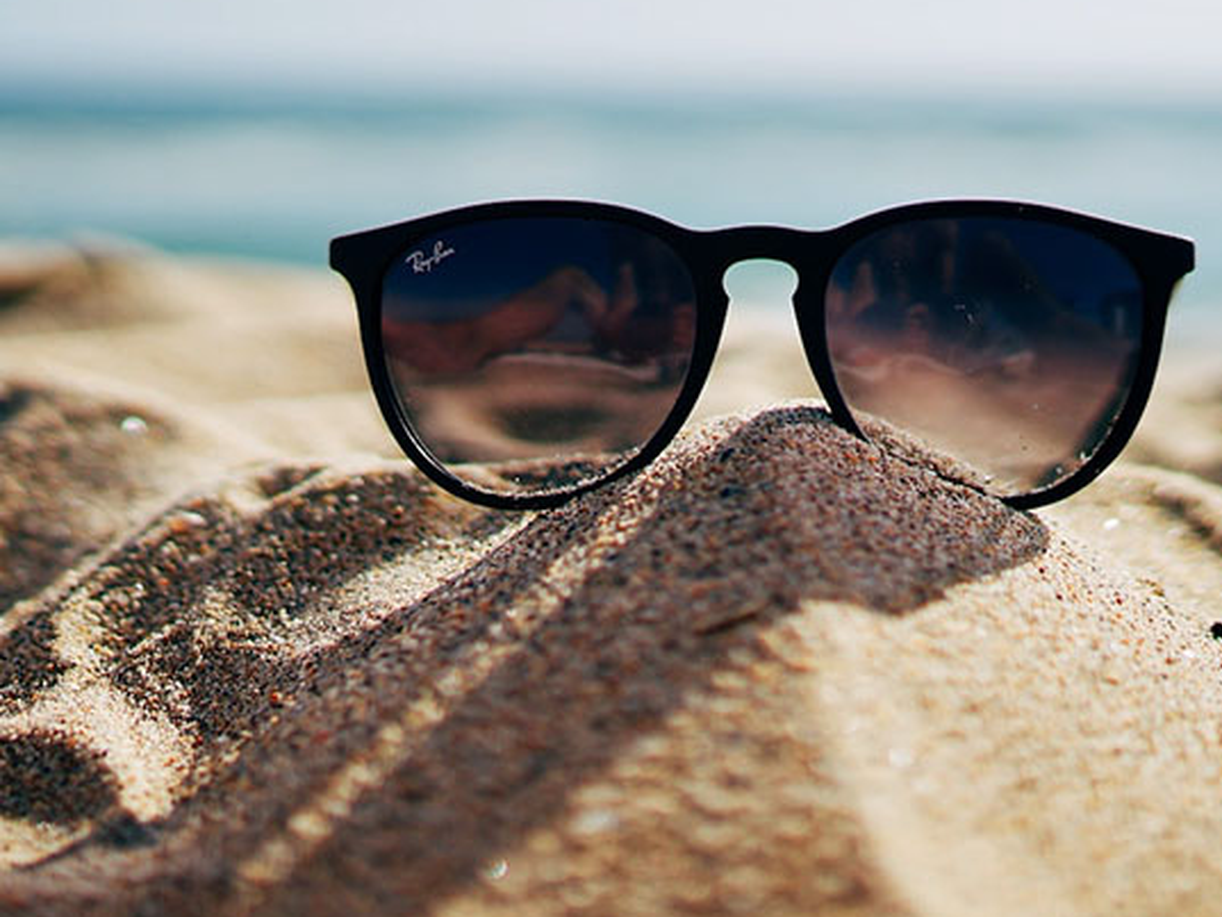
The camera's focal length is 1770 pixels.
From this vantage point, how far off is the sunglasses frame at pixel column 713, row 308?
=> about 0.291 metres
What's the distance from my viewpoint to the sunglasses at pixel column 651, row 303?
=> about 0.294 metres
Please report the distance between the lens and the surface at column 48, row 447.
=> about 0.379 metres
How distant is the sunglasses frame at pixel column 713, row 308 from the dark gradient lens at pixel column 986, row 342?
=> about 0.046 metres
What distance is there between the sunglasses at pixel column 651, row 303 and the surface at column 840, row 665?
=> about 0.089 metres
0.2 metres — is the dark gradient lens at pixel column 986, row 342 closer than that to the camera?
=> nope
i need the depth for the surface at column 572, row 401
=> about 0.296 metres
